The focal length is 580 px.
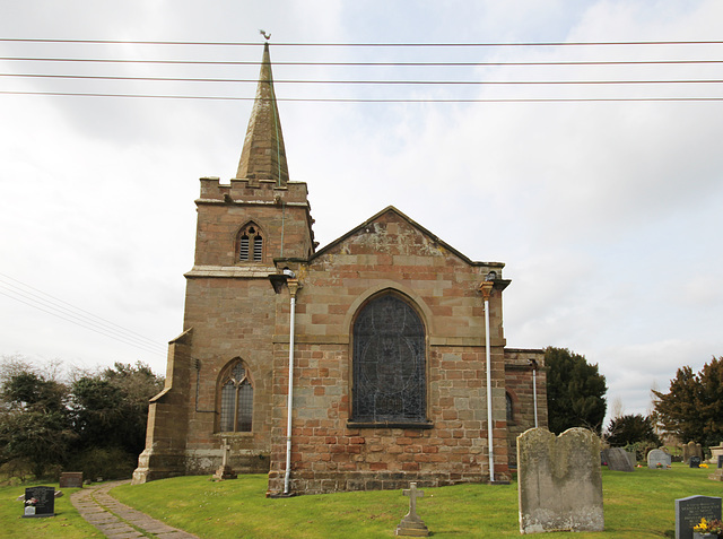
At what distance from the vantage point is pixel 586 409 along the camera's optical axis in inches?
1538

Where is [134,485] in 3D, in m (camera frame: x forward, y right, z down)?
(21.20, -8.22, 7.83)

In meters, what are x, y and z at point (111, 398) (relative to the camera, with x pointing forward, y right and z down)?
(30.62, -13.11, 6.75)

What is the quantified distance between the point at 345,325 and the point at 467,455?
479 cm

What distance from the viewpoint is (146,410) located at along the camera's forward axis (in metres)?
32.0

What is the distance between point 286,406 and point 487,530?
6.96m

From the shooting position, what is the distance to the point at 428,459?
15.6 m

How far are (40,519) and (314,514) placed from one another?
8.13m

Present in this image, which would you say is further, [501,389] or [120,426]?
[120,426]

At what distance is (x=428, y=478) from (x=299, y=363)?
458 cm

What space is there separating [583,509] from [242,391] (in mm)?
16482

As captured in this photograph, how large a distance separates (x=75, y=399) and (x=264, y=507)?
20798 mm

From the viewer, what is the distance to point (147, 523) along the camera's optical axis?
13.9 meters

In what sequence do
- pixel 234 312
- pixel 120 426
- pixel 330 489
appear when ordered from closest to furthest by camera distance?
1. pixel 330 489
2. pixel 234 312
3. pixel 120 426

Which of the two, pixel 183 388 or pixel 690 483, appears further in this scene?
pixel 183 388

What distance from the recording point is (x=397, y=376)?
1625 centimetres

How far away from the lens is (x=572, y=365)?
41656 mm

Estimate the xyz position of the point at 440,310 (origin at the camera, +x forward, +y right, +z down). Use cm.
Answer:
(1661, 223, 116)

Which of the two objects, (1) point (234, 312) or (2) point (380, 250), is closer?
(2) point (380, 250)

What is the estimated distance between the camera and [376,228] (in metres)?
17.1

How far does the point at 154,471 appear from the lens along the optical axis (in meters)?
21.5

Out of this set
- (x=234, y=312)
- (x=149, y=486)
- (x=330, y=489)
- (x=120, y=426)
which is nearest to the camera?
(x=330, y=489)

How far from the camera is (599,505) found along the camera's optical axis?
1017 centimetres
